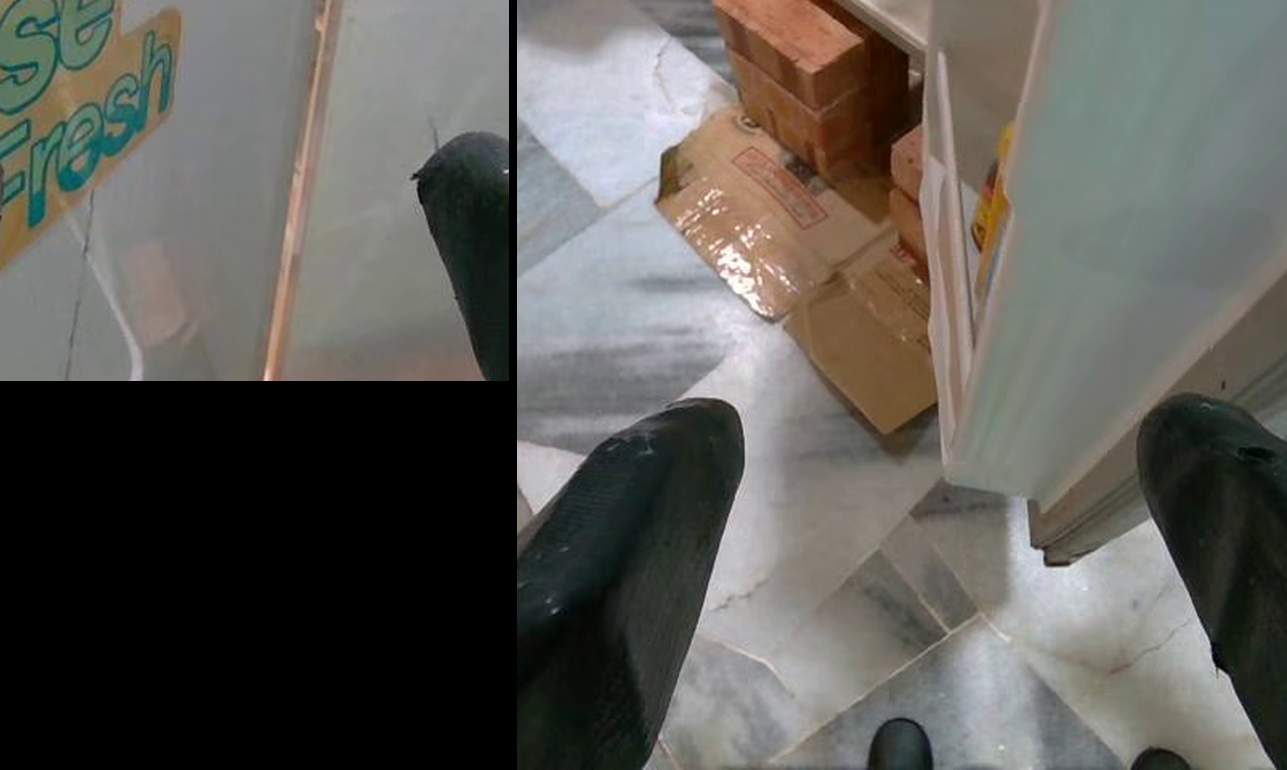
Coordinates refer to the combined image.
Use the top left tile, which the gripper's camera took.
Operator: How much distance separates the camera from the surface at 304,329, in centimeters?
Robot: 67.5 cm
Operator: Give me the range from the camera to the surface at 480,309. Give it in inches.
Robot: 3.6 in
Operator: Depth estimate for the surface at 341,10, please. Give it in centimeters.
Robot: 46.7 cm
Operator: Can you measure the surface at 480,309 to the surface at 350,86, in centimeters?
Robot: 42.5 cm
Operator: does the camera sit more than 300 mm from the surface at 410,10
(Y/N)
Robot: Y
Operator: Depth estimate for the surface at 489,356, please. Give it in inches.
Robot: 3.6 in
